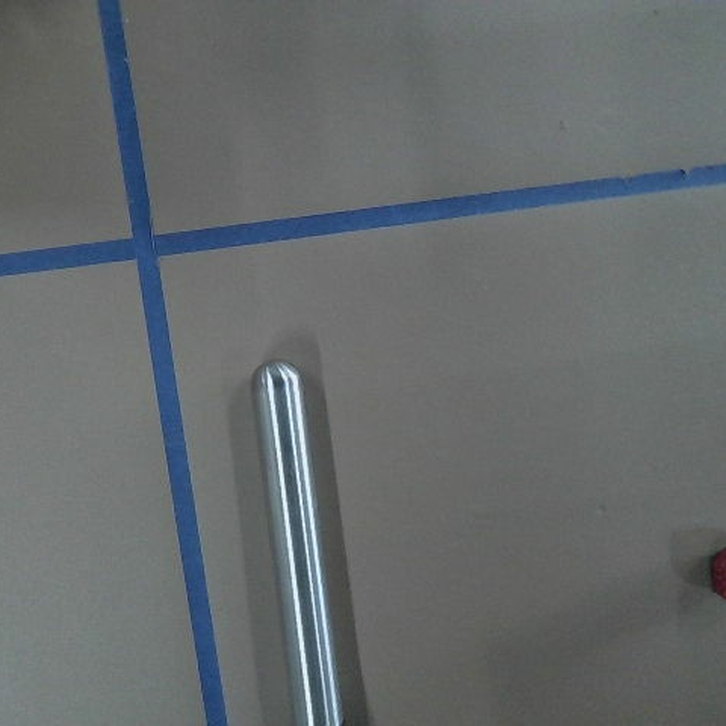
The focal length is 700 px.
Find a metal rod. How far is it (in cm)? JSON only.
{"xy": [279, 397], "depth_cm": 32.5}
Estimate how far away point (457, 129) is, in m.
0.33
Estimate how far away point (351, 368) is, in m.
0.34
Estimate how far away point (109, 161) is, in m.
0.32
